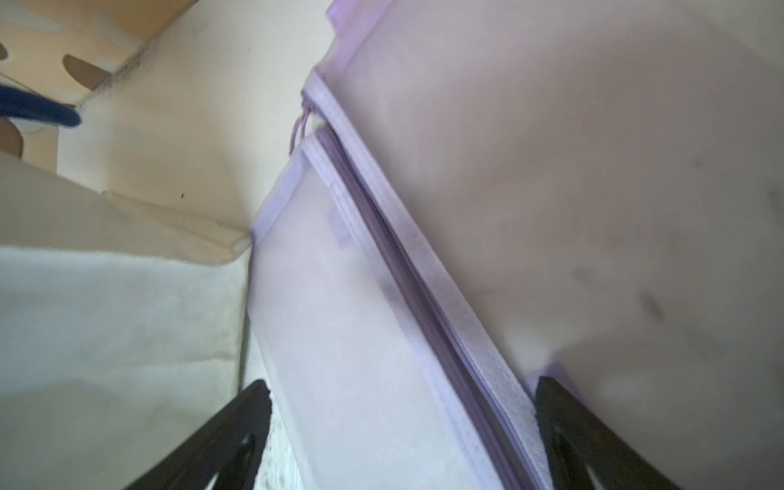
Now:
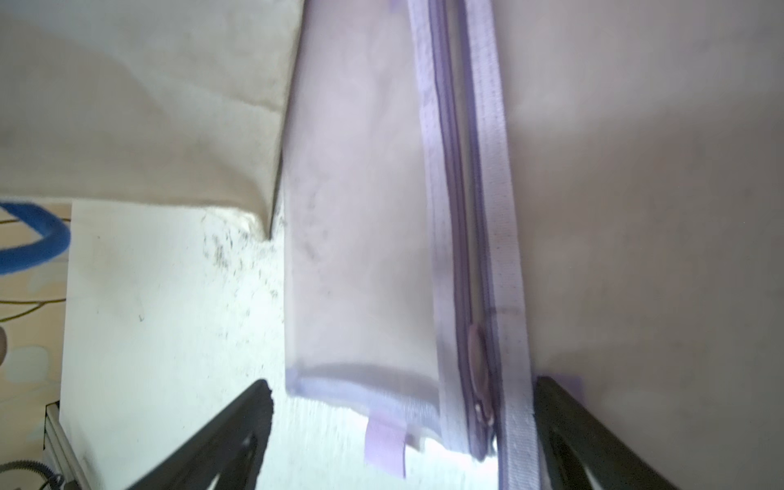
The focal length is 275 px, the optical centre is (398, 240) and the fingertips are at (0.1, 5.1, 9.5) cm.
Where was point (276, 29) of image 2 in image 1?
[224, 289]
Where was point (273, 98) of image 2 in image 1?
[227, 348]
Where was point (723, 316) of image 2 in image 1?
out of view
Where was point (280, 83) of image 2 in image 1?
[232, 334]
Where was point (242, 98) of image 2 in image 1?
[197, 358]
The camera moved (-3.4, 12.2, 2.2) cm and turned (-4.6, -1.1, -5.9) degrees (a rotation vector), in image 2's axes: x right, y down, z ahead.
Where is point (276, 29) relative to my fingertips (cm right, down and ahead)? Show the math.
Same point in image 1: (224, 289)
Lens distortion: small, but non-square pixels can throw off triangulation
Estimated depth ≈ 14.8 cm
Right of the camera ≈ -6.6 cm
Down from the camera ≈ -10.6 cm
Offset = (right, down, depth) − fingertips = (-6.6, -10.6, 14.8) − (0.1, 5.1, 9.5) = (-6.7, -15.7, 5.3) cm
Between the fingers? no
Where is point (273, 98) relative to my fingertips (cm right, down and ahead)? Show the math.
Same point in image 1: (227, 348)
Lens distortion: small
With the camera's turn undone = (227, 348) rotated by (4.6, 1.1, 5.9) degrees = (230, 305)
Disparity in y = 305 − 98 = 207 px
Pixels from centre = 305 − 240 = 65 px
Depth = (focal length × move down − pixels from centre × move ahead) ÷ disparity = (275 × 12.2 − 65 × 2.2) ÷ 207 = (3355 − 143) ÷ 207 = 3212 ÷ 207 = 15.5 cm
Right of the camera ≈ -7.1 cm
Down from the camera ≈ -7.5 cm
Offset = (right, down, depth) − fingertips = (-7.1, -7.5, 15.5) − (0.1, 5.1, 9.5) = (-7.2, -12.6, 6.0) cm
Between the fingers? no
